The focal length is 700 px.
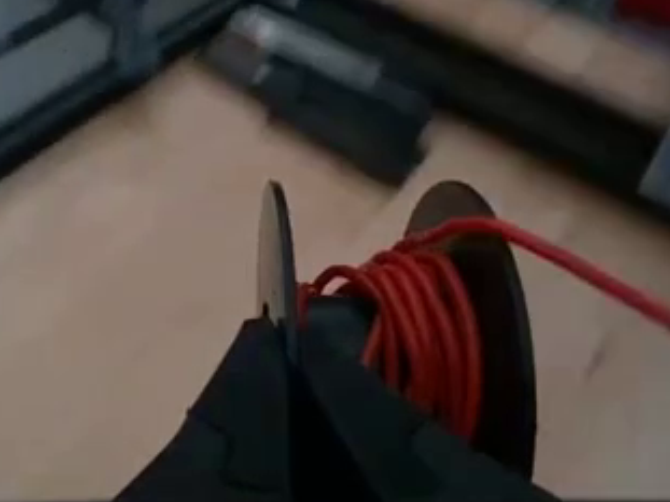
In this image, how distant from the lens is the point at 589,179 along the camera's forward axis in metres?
0.444

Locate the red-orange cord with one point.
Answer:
[412, 335]

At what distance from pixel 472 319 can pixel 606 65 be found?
0.459 metres

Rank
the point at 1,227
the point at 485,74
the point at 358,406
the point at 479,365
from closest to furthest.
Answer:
the point at 358,406, the point at 479,365, the point at 1,227, the point at 485,74

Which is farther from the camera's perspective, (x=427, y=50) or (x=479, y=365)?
(x=427, y=50)

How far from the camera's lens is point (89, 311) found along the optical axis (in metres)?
0.317

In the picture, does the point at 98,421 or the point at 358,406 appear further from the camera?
the point at 98,421

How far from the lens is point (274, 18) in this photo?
479 millimetres

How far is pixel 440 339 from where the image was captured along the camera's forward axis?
13.8 cm

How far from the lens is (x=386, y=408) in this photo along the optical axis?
0.260 ft

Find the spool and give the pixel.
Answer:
(274, 268)

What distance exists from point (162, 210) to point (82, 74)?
10.2 centimetres

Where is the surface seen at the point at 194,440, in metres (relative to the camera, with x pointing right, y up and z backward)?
(-0.014, -0.019, -0.068)

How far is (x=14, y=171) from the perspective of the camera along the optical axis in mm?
361

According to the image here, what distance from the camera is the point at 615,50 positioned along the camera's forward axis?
557 millimetres

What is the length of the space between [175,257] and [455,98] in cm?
21.6

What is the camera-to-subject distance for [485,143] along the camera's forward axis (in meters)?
0.457

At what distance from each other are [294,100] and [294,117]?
1.6cm

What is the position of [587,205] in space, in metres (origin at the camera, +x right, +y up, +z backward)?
(0.147, 0.027, -0.438)
